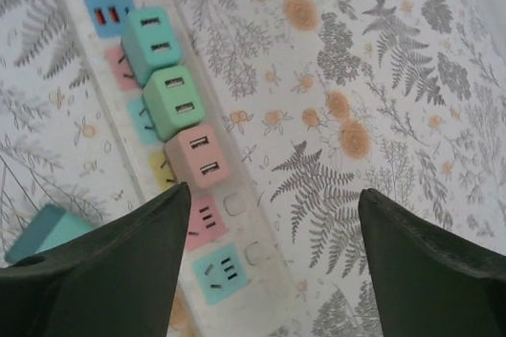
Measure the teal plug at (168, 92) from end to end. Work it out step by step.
True size ≈ 4.1 cm
Endpoints: (159, 69), (183, 129)
Size in pixels = √((183 - 159)² + (129 - 69)²) = 65 px
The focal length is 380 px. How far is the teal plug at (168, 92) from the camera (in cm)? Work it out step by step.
Distance = focal length · true size / size in pixels = 380 · 4.1 / 65 = 24.0 cm
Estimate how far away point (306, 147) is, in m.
0.372
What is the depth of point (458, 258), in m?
0.078
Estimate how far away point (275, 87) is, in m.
0.369
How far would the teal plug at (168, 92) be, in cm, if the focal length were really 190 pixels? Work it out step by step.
Distance = focal length · true size / size in pixels = 190 · 4.1 / 65 = 12.0 cm
